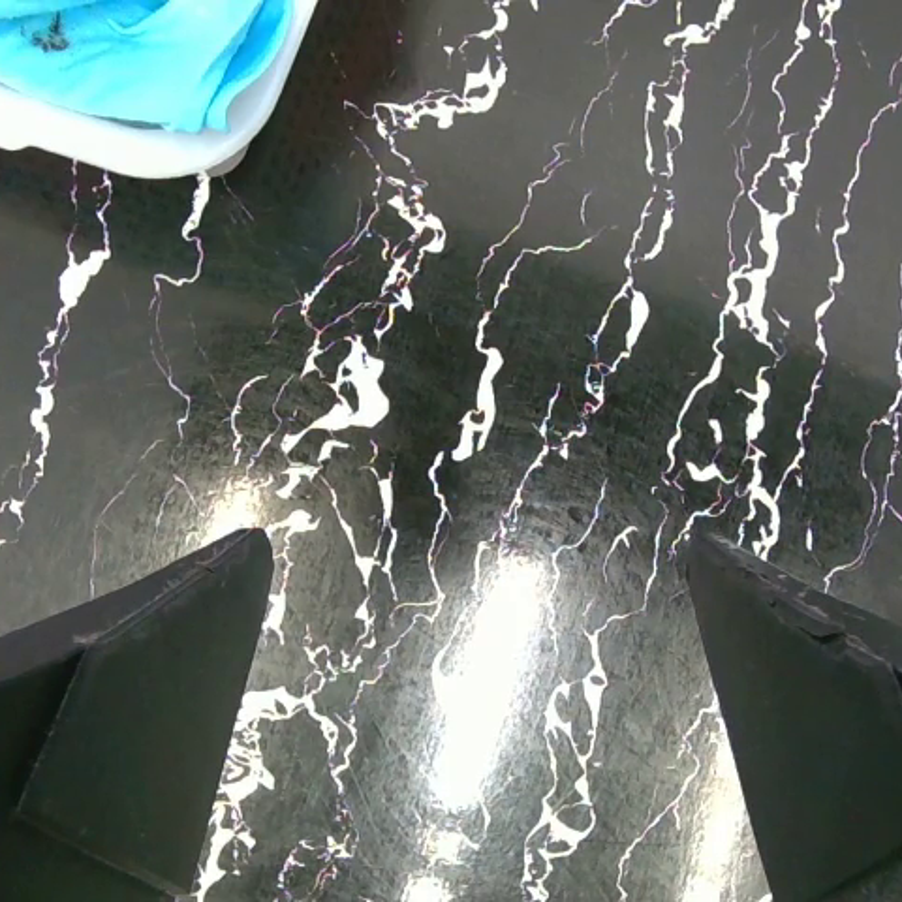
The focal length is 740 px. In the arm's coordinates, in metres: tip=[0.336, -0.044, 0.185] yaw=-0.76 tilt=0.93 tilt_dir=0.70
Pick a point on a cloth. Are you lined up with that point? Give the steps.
Cloth: pixel (168, 64)
Going straight down, the gripper lands at: (424, 523)
Error right in the image ≈ -0.081 m
Error up in the image ≈ 0.130 m
Image right, in the arm's axes = (cos(yaw), sin(yaw)) = (cos(-0.76), sin(-0.76)) = (0.725, -0.689)
Image up, in the arm's axes = (-sin(yaw), cos(yaw)) = (0.689, 0.725)
Move = error right × image right + error up × image up = -0.081 × (0.725, -0.689) + 0.130 × (0.689, 0.725) = (0.031, 0.150) m
New position = tip + move = (0.336, -0.044) + (0.031, 0.150) = (0.367, 0.106) m
Length of the move = √(0.031² + 0.150²) = 0.153 m
Lined up (within 0.02 m)? 0.153 ≥ 0.02, so no
